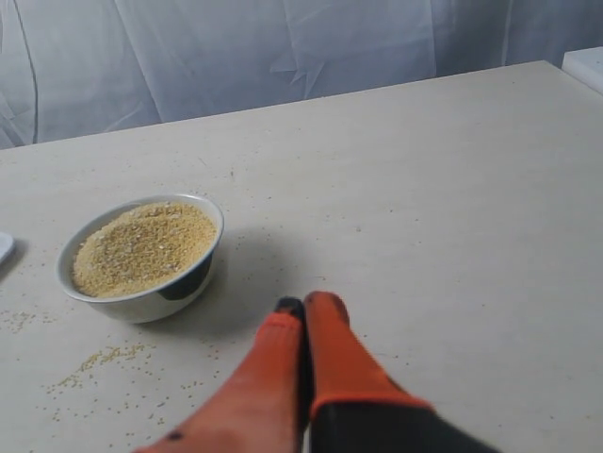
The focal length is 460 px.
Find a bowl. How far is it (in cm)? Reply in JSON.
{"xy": [157, 302], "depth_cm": 31.8}
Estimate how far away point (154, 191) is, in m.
0.523
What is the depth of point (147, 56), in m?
0.740
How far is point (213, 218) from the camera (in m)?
0.378
